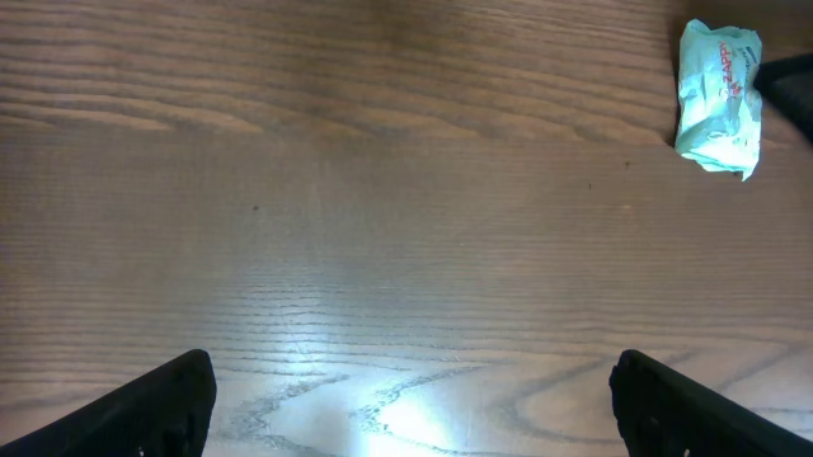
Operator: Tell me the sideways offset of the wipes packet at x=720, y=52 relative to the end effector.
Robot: right 0.241 m
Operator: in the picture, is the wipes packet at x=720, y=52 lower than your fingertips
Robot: no
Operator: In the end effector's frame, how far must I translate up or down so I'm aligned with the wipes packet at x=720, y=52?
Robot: up 0.056 m
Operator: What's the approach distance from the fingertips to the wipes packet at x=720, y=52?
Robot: approximately 0.274 m
